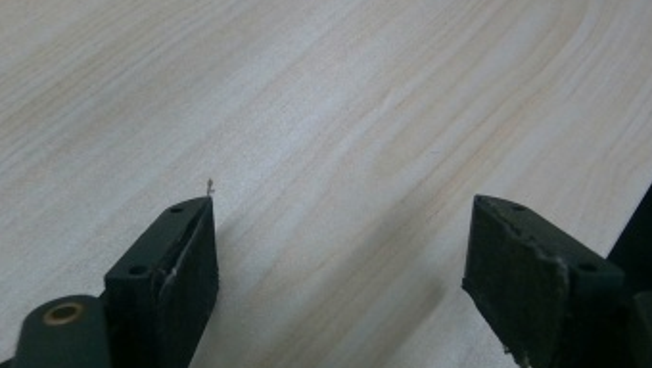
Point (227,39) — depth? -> 13.1 cm.
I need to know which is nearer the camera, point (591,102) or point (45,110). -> Point (45,110).
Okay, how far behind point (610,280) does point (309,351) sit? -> 3.9 cm.
